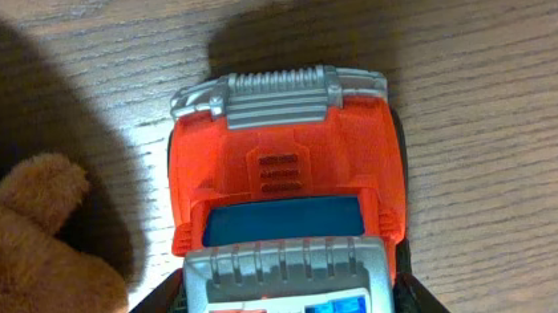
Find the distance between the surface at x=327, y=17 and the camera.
121 millimetres.
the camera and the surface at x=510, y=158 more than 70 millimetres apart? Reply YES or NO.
YES.
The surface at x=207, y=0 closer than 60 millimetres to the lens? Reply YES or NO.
NO.
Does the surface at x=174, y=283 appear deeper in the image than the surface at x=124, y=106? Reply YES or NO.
NO.
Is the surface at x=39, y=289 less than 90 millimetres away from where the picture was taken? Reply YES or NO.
NO.
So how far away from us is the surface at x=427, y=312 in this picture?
73 millimetres.
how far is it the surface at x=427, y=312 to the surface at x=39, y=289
104 millimetres.
